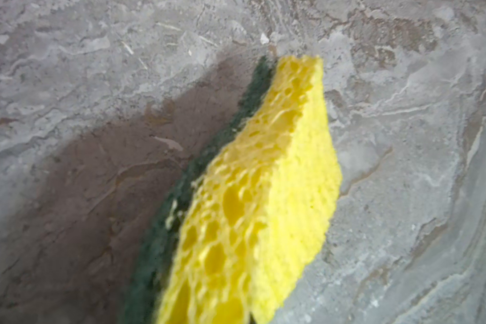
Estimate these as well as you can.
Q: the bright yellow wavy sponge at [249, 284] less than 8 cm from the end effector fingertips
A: Yes
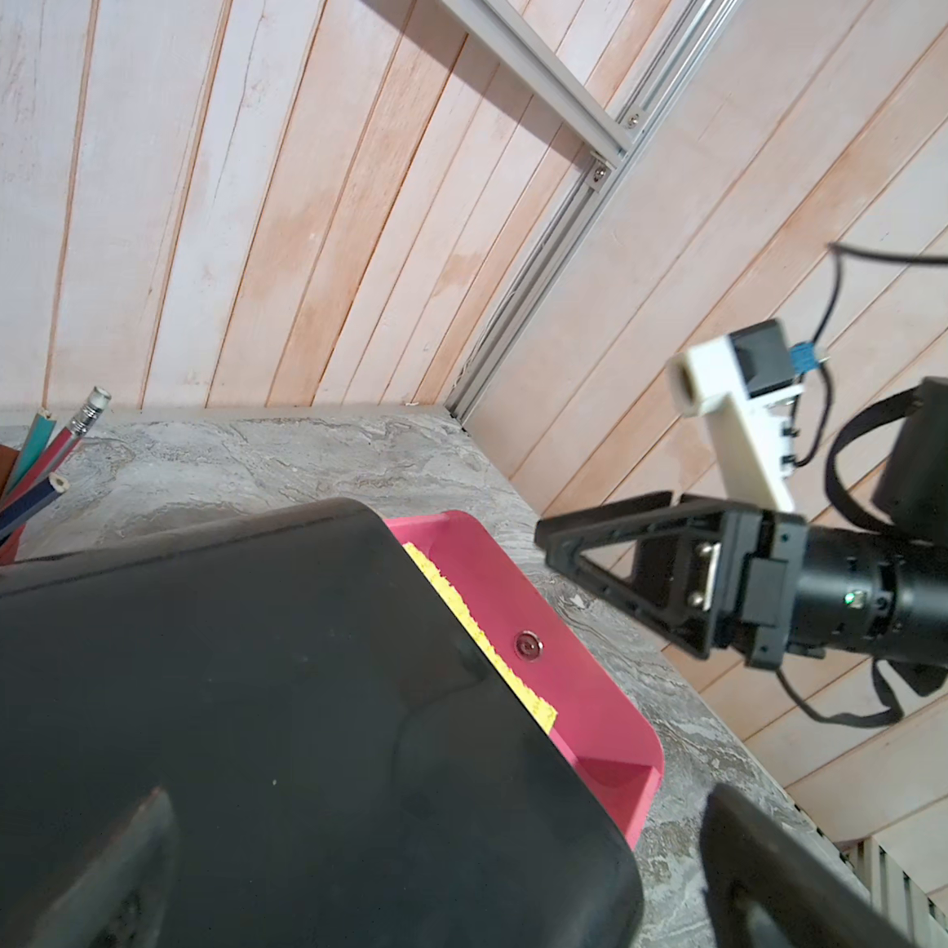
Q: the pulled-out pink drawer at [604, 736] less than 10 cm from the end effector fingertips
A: No
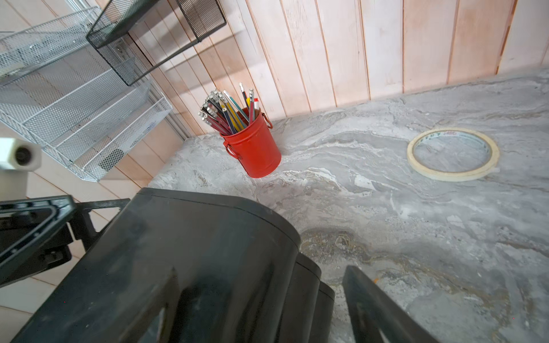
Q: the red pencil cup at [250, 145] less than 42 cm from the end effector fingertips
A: Yes
